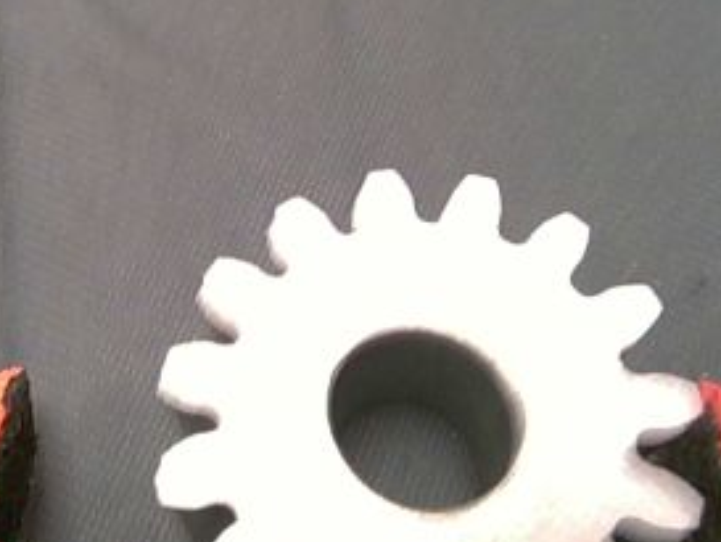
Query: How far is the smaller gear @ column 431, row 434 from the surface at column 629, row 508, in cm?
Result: about 2.5 cm
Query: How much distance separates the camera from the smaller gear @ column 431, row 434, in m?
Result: about 0.105 m
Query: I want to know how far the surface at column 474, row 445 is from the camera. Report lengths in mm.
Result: about 100 mm
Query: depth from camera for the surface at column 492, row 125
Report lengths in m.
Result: about 0.124 m
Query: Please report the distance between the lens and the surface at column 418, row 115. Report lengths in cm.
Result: about 12.4 cm
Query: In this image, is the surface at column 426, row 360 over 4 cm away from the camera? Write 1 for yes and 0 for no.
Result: 1
